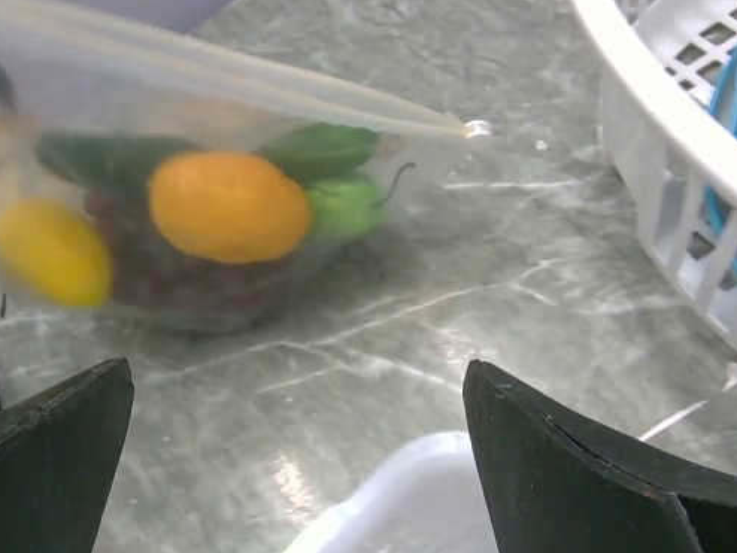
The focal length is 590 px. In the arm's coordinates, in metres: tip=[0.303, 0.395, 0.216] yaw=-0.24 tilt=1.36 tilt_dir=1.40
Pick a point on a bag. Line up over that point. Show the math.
Bag: at (160, 175)
Going straight down, the gripper lands at: (386, 455)
Error right in the image ≈ -0.110 m
Error up in the image ≈ 0.151 m
Image right, in the arm's axes = (cos(yaw), sin(yaw)) = (cos(-0.24), sin(-0.24)) = (0.971, -0.238)
Image up, in the arm's axes = (-sin(yaw), cos(yaw)) = (0.238, 0.971)
Move = error right * image right + error up * image up = -0.110 * (0.971, -0.238) + 0.151 * (0.238, 0.971) = (-0.071, 0.173) m
Target = tip + move = (0.303, 0.395) + (-0.071, 0.173) = (0.232, 0.568) m
Distance to move = sqrt((-0.071)^2 + 0.173^2) = 0.187 m
Lined up before the move (within 0.02 m)? 0.187 >= 0.02, so no
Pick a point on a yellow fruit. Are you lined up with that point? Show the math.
Yellow fruit: at (226, 207)
Going straight down, the gripper lands at: (386, 455)
Error right in the image ≈ -0.076 m
Error up in the image ≈ 0.131 m
Image right, in the arm's axes = (cos(yaw), sin(yaw)) = (cos(-0.24), sin(-0.24)) = (0.971, -0.238)
Image up, in the arm's axes = (-sin(yaw), cos(yaw)) = (0.238, 0.971)
Move = error right * image right + error up * image up = -0.076 * (0.971, -0.238) + 0.131 * (0.238, 0.971) = (-0.043, 0.145) m
Target = tip + move = (0.303, 0.395) + (-0.043, 0.145) = (0.260, 0.540) m
Distance to move = sqrt((-0.043)^2 + 0.145^2) = 0.151 m
Lined up (within 0.02 m)? 0.151 >= 0.02, so no
